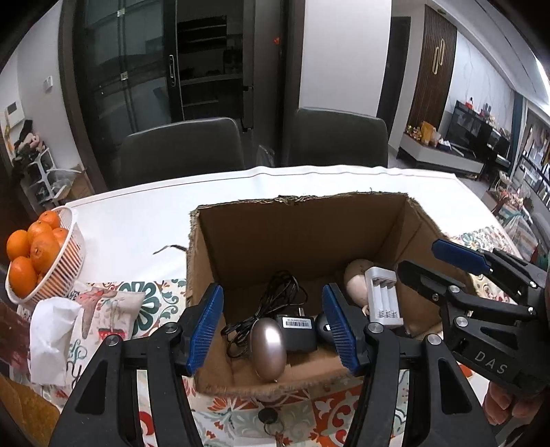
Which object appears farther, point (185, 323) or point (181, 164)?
point (181, 164)

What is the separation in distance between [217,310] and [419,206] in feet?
0.73

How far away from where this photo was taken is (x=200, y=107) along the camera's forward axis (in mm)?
2542

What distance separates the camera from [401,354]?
2.38 inches

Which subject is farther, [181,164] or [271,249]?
[181,164]

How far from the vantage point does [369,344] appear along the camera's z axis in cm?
6.8

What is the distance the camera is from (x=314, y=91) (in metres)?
1.06

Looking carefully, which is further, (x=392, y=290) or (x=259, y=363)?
(x=392, y=290)

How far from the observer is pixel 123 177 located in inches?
19.37

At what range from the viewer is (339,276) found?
0.952ft

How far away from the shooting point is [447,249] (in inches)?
5.21

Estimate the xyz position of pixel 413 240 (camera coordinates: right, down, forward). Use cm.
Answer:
(16.3, 0.7, 20.6)

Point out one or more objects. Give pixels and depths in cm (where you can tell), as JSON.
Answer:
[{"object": "black adapter", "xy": [298, 333], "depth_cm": 20.8}, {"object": "patterned cloth", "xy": [110, 306], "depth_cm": 19.5}, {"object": "open cardboard box", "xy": [275, 234], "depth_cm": 21.1}, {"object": "key", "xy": [270, 418]}, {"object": "white battery charger", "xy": [383, 297], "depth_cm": 21.2}]

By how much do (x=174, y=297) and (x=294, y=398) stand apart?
21.0cm

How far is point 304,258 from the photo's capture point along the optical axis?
0.25 meters

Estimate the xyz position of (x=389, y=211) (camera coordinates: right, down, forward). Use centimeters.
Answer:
(13.5, -2.6, 21.7)

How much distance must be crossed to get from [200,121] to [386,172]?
0.55 metres

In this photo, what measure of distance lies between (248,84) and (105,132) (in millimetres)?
1071
